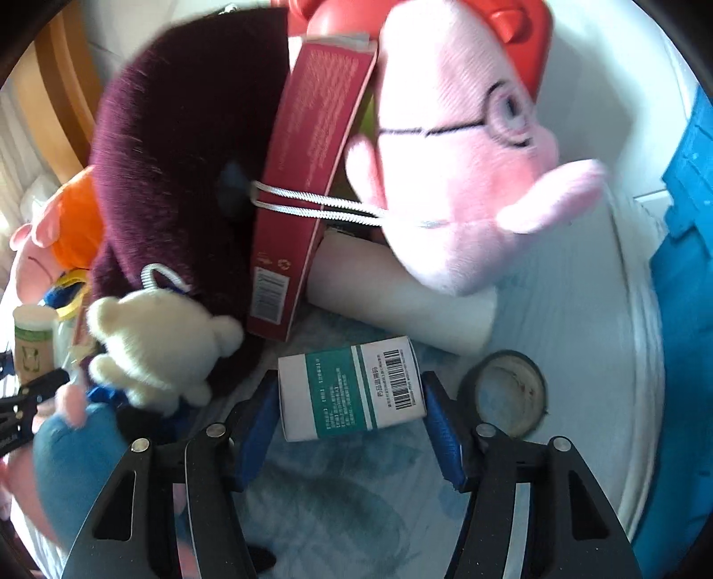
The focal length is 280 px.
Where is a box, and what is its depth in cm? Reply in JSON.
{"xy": [367, 386], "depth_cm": 10.5}
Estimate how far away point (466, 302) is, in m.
0.12
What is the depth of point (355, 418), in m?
0.10
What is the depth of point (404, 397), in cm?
10.3
